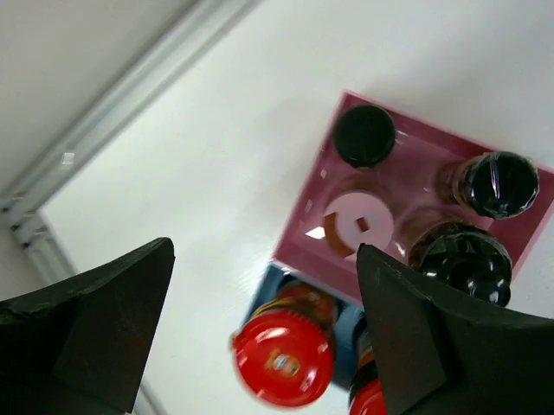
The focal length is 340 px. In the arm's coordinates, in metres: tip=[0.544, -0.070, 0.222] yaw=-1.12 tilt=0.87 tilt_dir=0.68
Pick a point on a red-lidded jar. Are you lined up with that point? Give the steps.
Red-lidded jar: at (286, 349)
Where the gripper would land if lowered straight down: (324, 220)
Gap right in the picture ~ -0.005 m
Gap up in the picture ~ -0.074 m
Picture right, in the arm's axes = (cos(yaw), sin(yaw)) = (cos(-1.12), sin(-1.12)) = (0.436, -0.900)
Picture up, in the arm's axes = (-sin(yaw), cos(yaw)) = (0.900, 0.436)
Move = gap right * picture right + gap up * picture up = -0.005 * (0.436, -0.900) + (-0.074) * (0.900, 0.436) = (-0.069, -0.028) m
New position = tip + move = (0.544, -0.070) + (-0.069, -0.028) = (0.475, -0.098) m
Length of the move = sqrt((-0.069)**2 + (-0.028)**2) = 0.074 m
Lined up (within 0.02 m)? 0.074 >= 0.02, so no
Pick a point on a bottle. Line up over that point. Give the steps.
Bottle: at (495, 185)
Where the gripper would land if lowered straight down: (324, 220)
Gap right in the picture ~ 0.119 m
Gap up in the picture ~ 0.030 m
Picture right, in the arm's axes = (cos(yaw), sin(yaw)) = (cos(-1.12), sin(-1.12)) = (0.436, -0.900)
Picture up, in the arm's axes = (-sin(yaw), cos(yaw)) = (0.900, 0.436)
Move = gap right * picture right + gap up * picture up = 0.119 * (0.436, -0.900) + 0.030 * (0.900, 0.436) = (0.079, -0.094) m
New position = tip + move = (0.544, -0.070) + (0.079, -0.094) = (0.623, -0.164) m
Length of the move = sqrt(0.079**2 + (-0.094)**2) = 0.123 m
Lined up before the move (within 0.02 m)? 0.123 >= 0.02, so no
